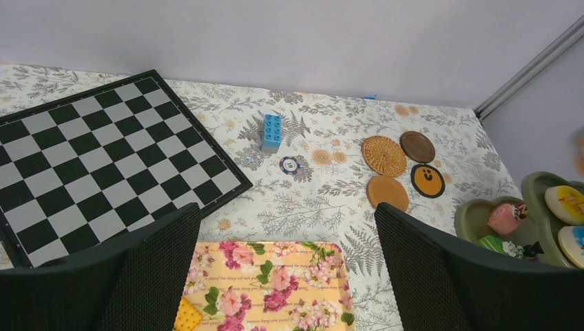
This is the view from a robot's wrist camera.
(1) Starting from the middle of the photo, should the arm slide right or left to avoid the yellow square cracker?
Solution: Right
(2) If the true camera distance of the yellow square cracker were mistakenly recorded as the distance of the blue brick at pixel x=273, y=121, would the recorded value for the blue brick at pixel x=273, y=121 be too high or too low?
Solution: Too low
(3) To grab the yellow square cracker, should the gripper move toward the right or left side of the image?
Solution: Left
(4) Compared with the spot now at the image centre, does the chessboard at pixel x=112, y=158 slip out of the picture later or earlier when the camera turns left?
Solution: Later
(5) If a point cloud filter discards everything nearer than a cutoff distance, which of the poker chip at pixel x=288, y=163 or the yellow square cracker could survive while the other is cut?
Solution: The poker chip
